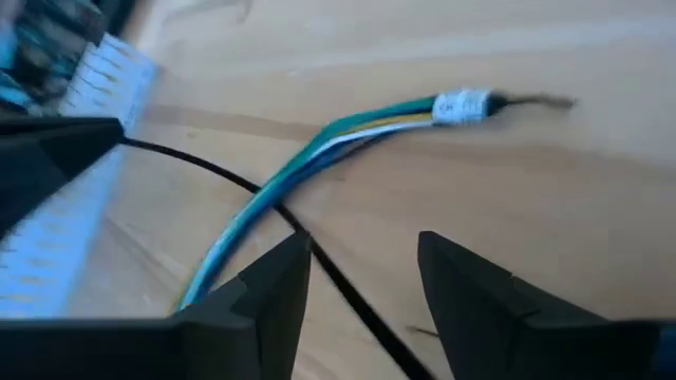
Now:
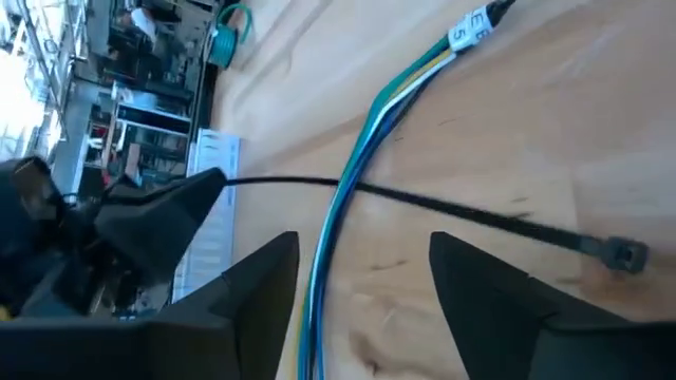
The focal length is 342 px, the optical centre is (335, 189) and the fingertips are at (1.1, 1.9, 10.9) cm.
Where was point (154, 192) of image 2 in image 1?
[19, 123]
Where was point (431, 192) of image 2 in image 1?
[343, 260]
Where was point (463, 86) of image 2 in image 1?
[430, 162]
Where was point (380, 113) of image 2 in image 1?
[329, 138]
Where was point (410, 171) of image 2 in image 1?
[341, 221]
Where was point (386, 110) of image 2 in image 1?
[336, 138]
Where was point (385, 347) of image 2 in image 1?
out of view
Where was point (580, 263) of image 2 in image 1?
out of view
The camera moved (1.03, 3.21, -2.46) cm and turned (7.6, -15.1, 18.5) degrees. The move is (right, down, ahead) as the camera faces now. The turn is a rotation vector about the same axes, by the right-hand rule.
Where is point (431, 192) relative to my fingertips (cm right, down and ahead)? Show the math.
In image 1: (343, 260)
Lens distortion: small
Corrected for the turn = (343, 260) rotated by (-7.6, 15.1, -18.5) degrees = (469, 291)
Parallax in y = 291 − 192 = 99 px
Pixels from centre = 291 − 189 = 102 px
Depth = (focal length × move down − pixels from centre × move ahead) / parallax = (342 × 3.21 − 102 × (-2.46)) / 99 = (1097.82 − (-250.92)) / 99 = 1348.74 / 99 = 13.6 cm
Right of the camera = (x − centre x) × depth / focal length = (431 − 335) × 13.6 / 342 = 3.8 cm
Down from the camera = (y − centre y) × depth / focal length = (192 − 189) × 13.6 / 342 = 0.1 cm
From the fingertips = (right, down, depth) − fingertips = (3.8, 0.1, 13.6) − (1.1, 1.9, 10.9) = (2.7, -1.8, 2.7) cm
Would the fingertips close on that exact spot? no
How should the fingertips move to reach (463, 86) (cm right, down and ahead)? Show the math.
In image 1: (430, 162)
Lens distortion: small
Corrected for the turn = (430, 162) rotated by (-7.6, 15.1, -18.5) degrees = (526, 159)
Parallax in y = 159 − 86 = 73 px
Pixels from centre = 159 − 189 = -30 px
Depth = (focal length × move down − pixels from centre × move ahead) / parallax = (342 × 3.21 − (-30) × (-2.46)) / 73 = (1097.82 − 73.8) / 73 = 1024.02 / 73 = 14.0 cm
Right of the camera = (x − centre x) × depth / focal length = (463 − 335) × 14.0 / 342 = 5.2 cm
Down from the camera = (y − centre y) × depth / focal length = (86 − 189) × 14.0 / 342 = -4.2 cm
From the fingertips = (right, down, depth) − fingertips = (5.2, -4.2, 14.0) − (1.1, 1.9, 10.9) = (4.1, -6.1, 3.1) cm
Would the fingertips close on that exact spot? no
